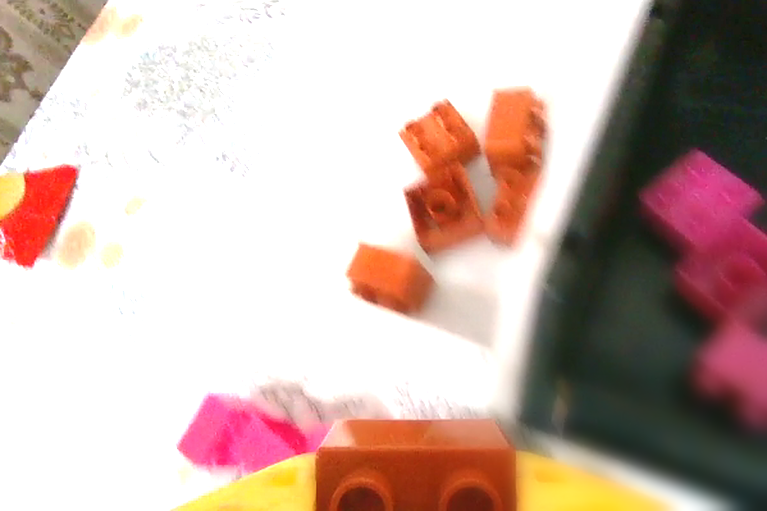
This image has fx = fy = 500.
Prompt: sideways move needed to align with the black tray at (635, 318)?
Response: 3.8 in to the right

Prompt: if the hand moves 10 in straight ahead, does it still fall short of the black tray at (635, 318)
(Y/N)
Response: N

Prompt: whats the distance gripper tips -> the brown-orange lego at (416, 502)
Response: 0.7 in

